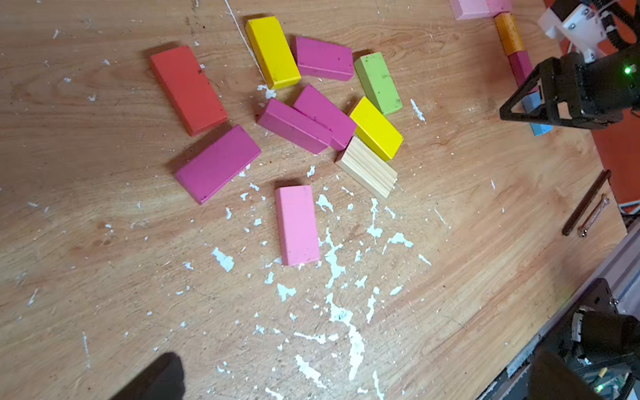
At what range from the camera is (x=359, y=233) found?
0.328 meters

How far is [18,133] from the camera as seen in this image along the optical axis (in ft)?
0.777

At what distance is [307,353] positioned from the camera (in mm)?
294

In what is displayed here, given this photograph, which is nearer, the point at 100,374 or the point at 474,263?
the point at 100,374

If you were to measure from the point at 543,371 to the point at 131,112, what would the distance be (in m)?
0.281

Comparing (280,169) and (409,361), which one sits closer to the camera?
(280,169)

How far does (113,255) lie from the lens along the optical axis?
0.818 ft

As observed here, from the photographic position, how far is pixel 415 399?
32.9 cm

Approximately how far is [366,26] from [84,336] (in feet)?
1.146

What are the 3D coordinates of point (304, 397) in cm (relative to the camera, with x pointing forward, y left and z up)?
(28.9, 1.0, -14.5)

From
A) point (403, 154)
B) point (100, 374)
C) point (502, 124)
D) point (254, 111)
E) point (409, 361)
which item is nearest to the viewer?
point (100, 374)

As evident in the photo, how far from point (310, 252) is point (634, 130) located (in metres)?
0.650

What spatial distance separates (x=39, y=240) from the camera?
9.25 inches

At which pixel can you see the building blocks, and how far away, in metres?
(296, 125), 0.287 metres

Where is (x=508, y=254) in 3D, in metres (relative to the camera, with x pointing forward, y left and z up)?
(0.411, -0.234, -0.062)

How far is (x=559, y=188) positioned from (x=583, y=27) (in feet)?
0.730

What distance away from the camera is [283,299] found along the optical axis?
29.1cm

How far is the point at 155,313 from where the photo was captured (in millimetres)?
255
